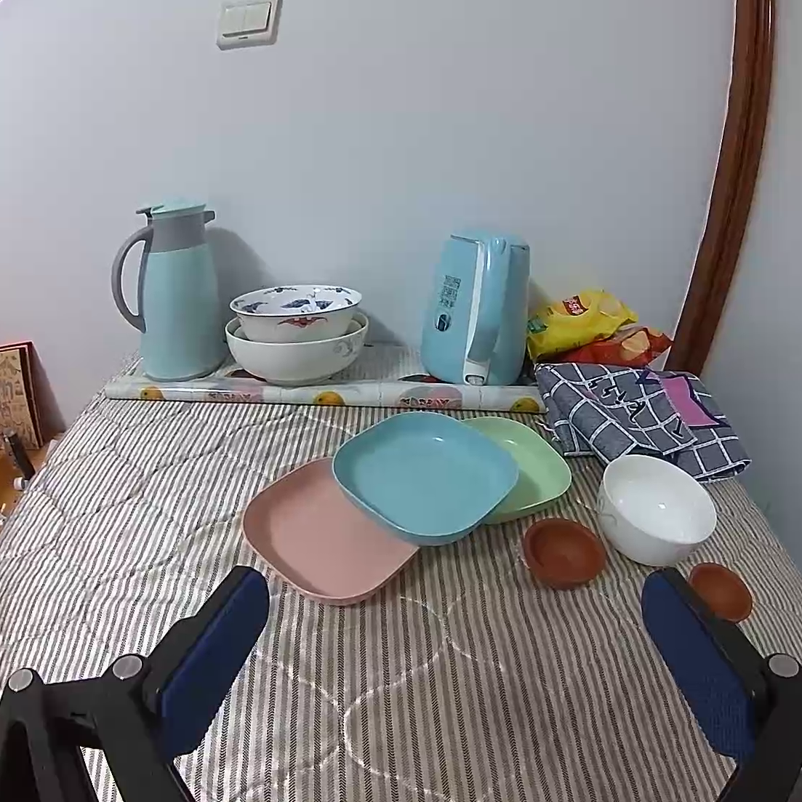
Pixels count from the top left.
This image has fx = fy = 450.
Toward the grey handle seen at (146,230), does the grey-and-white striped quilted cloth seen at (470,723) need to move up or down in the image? Up.
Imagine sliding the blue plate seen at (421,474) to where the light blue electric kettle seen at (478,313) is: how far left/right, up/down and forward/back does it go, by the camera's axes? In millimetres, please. 55 mm right / 173 mm up / 91 mm forward.
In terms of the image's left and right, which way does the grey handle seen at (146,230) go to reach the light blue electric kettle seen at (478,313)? Right.
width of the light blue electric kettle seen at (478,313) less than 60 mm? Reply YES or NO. NO.
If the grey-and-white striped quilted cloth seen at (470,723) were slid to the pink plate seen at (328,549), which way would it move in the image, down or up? Up.
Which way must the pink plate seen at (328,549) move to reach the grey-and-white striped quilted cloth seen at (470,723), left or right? Right.
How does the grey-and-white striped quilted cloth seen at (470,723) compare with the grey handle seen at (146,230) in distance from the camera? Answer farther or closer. Closer.
